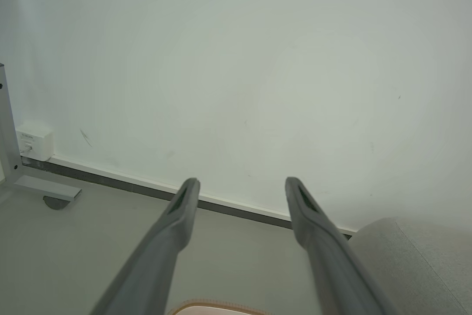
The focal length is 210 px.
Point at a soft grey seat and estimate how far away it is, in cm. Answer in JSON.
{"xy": [429, 267], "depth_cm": 44.2}
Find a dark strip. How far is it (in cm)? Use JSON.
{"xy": [132, 186], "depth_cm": 75.2}
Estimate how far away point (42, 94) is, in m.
0.585
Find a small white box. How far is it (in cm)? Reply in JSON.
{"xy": [35, 141], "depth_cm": 60.9}
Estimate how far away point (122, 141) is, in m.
0.666
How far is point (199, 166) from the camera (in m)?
0.724
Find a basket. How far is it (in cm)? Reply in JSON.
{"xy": [215, 302], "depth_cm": 41.7}
